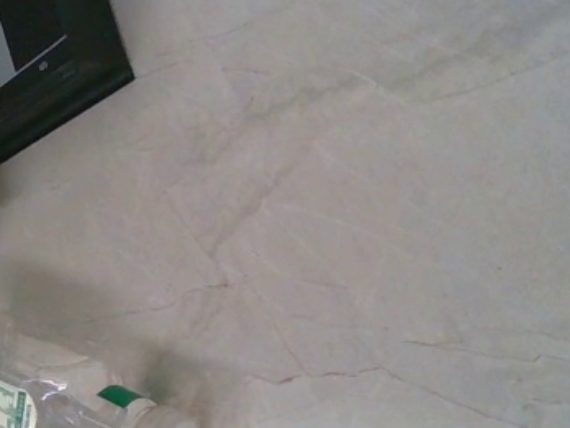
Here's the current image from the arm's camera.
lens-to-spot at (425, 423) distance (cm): 27
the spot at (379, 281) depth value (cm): 28
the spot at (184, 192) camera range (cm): 32
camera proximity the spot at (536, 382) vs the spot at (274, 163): spot at (536, 382)
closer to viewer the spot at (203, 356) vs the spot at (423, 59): spot at (423, 59)
